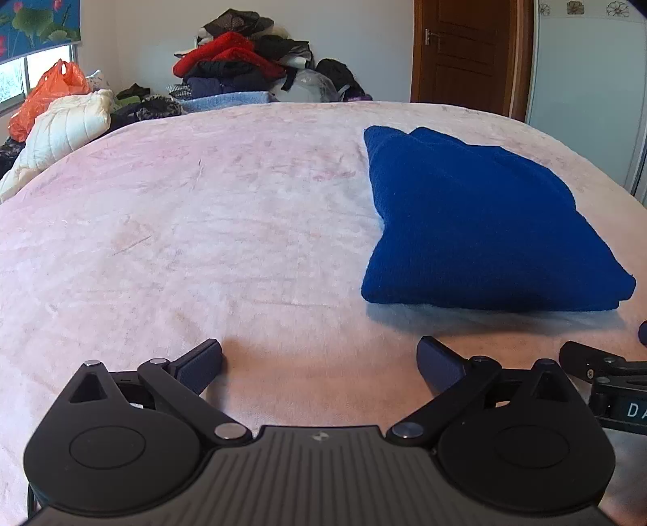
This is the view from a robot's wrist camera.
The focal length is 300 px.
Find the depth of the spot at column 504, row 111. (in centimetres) 197.3 centimetres
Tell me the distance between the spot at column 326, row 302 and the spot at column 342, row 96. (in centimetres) 208.3 centimetres
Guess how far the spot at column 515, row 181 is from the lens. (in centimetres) 21.2 centimetres
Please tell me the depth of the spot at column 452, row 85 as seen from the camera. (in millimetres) 1939 millimetres
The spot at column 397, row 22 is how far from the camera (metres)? 1.697 metres
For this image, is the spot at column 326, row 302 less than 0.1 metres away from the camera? No
